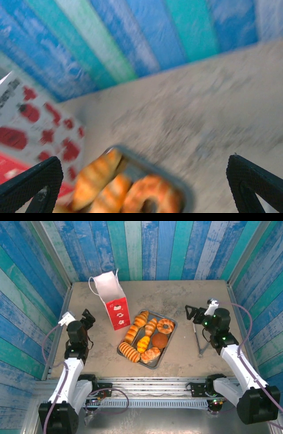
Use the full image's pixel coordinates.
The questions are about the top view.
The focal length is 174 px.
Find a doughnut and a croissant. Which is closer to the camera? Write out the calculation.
Doughnut: pixel (150, 195), depth ≈ 30.7 cm
Croissant: pixel (95, 177), depth ≈ 37.1 cm
Compare the depths: 30.7 < 37.1
Closer to the camera: doughnut
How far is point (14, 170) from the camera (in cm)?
35.1
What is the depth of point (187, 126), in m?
0.391
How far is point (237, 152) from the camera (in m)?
0.302
